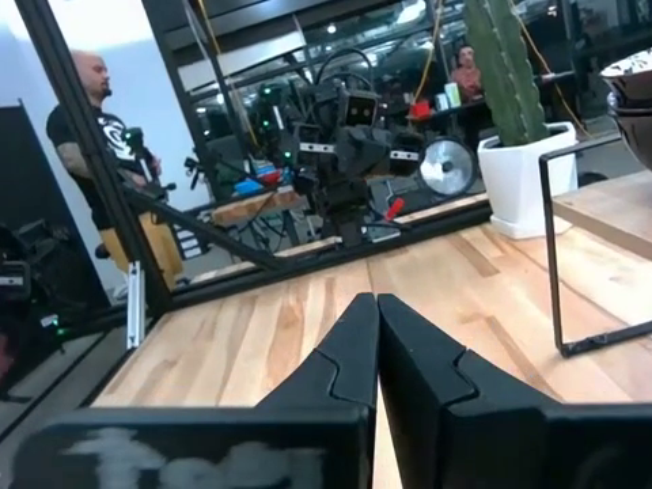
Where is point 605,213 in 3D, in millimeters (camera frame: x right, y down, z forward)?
(172, -19, 264)

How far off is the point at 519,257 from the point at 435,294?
131 mm

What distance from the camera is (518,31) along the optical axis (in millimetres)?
577

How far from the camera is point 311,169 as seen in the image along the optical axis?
24.27 inches

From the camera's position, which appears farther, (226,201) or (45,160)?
(45,160)

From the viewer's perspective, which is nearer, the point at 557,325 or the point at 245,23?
the point at 557,325

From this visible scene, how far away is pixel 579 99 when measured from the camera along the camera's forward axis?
4.72 m

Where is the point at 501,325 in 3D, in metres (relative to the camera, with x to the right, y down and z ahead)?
(0.184, 0.085, 0.455)

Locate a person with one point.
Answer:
(116, 135)

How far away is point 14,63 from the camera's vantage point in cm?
316.4

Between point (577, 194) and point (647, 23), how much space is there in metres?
5.06

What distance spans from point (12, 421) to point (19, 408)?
0.15 metres

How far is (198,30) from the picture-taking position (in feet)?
14.92

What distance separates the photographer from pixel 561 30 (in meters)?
4.52

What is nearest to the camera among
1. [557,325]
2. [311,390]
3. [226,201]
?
[311,390]

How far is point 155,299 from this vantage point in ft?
2.60

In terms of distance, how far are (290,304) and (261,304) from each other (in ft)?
0.19

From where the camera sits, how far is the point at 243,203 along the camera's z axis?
1.81 metres
